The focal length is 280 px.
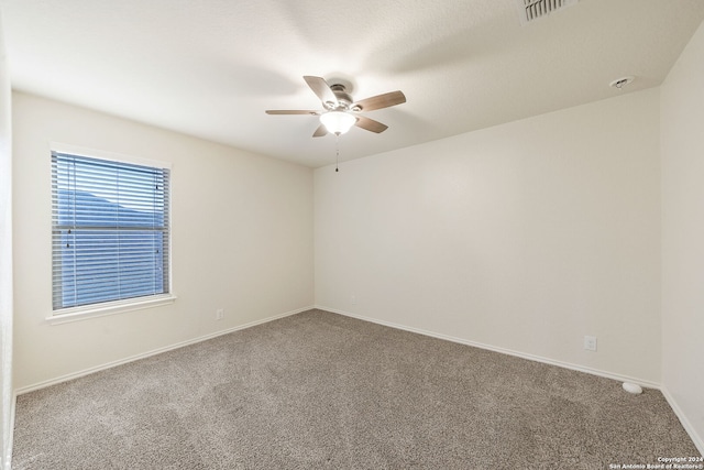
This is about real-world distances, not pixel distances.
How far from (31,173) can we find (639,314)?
510 centimetres

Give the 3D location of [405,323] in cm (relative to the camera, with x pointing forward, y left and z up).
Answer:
(372, -71, -117)

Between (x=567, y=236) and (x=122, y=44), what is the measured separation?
12.1ft

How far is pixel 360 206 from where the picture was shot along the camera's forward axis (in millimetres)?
4168

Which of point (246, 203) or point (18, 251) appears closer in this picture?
point (18, 251)

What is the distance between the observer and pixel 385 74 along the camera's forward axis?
201cm

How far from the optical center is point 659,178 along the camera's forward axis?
2.21 metres

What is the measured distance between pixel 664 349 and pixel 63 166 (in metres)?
5.19

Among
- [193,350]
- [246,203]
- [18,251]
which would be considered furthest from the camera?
[246,203]

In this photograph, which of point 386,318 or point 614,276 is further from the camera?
point 386,318

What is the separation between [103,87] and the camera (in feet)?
7.11

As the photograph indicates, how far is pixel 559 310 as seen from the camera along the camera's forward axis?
2.65 metres

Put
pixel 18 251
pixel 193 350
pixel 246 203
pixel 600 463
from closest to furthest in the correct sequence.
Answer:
pixel 600 463 < pixel 18 251 < pixel 193 350 < pixel 246 203

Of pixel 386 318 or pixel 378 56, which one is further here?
pixel 386 318

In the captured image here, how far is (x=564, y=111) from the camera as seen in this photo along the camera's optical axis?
8.47ft

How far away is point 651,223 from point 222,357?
159 inches

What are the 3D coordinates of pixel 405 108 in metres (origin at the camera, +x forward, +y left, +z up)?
(2.56, -0.49, 1.16)

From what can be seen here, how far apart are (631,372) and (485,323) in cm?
116

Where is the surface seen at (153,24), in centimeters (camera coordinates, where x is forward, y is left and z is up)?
(154, 110, 116)

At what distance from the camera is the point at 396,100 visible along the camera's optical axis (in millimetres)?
1895

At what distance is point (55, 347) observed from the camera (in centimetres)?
238

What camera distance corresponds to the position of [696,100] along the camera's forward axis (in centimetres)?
168

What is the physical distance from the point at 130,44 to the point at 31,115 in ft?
4.63
